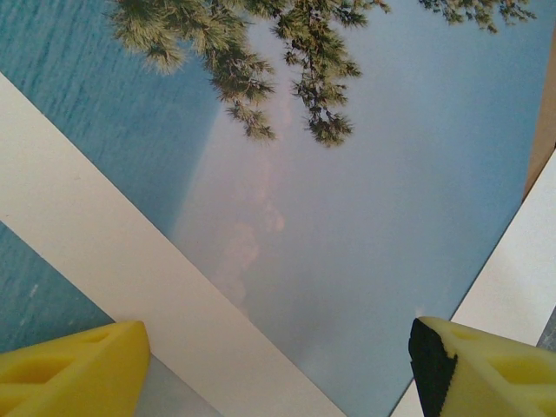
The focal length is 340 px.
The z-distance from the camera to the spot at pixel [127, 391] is 0.084 metres.
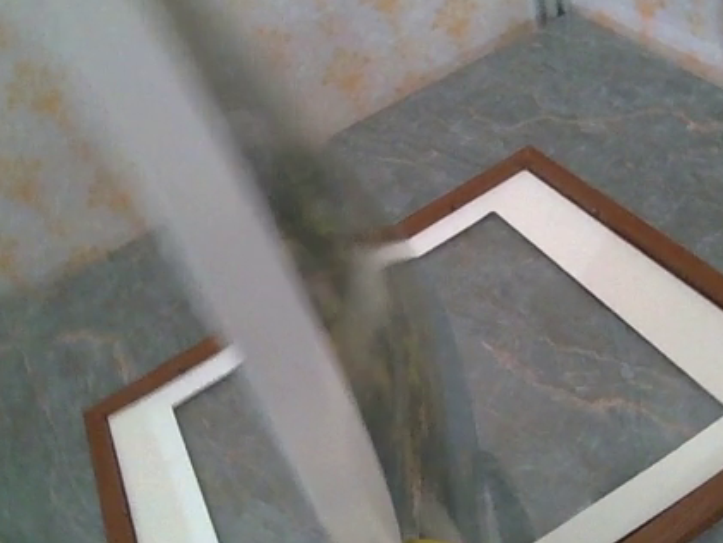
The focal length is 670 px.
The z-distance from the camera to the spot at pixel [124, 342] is 0.610 metres.
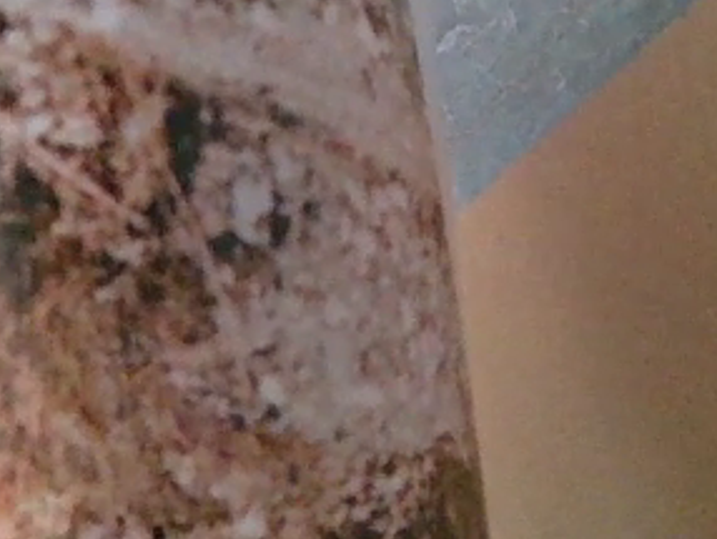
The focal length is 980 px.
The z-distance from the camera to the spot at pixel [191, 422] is 0.053 metres.
